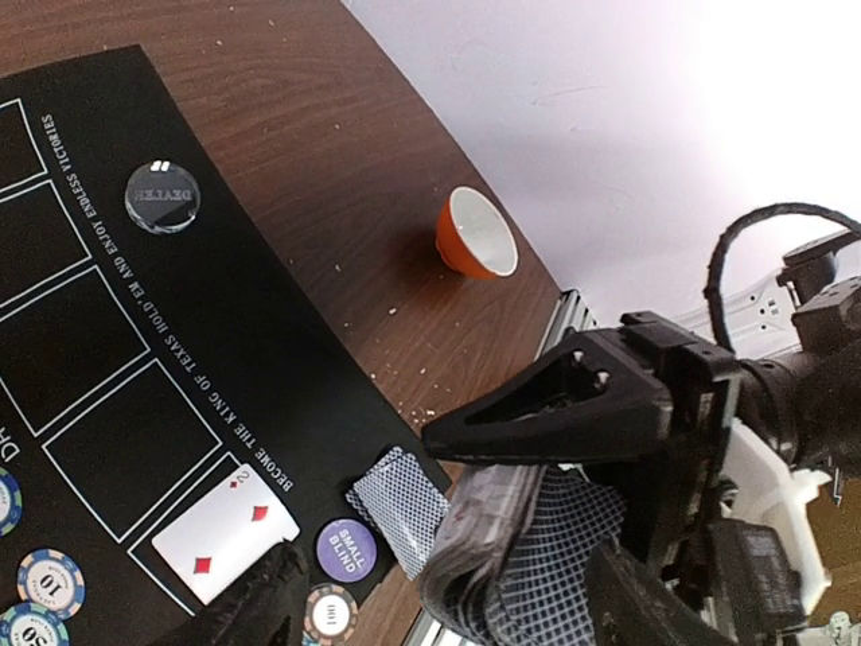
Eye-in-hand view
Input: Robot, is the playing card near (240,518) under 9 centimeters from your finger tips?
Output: no
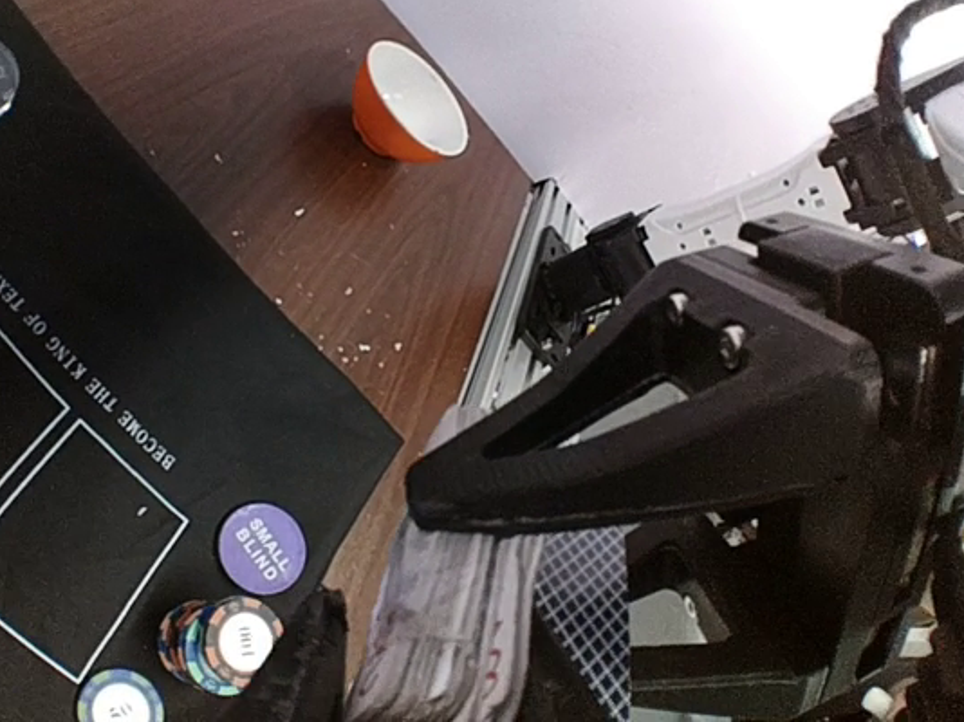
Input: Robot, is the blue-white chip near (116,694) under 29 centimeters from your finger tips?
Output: yes
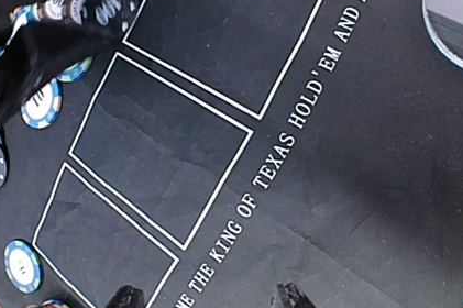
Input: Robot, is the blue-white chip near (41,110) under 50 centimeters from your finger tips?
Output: yes
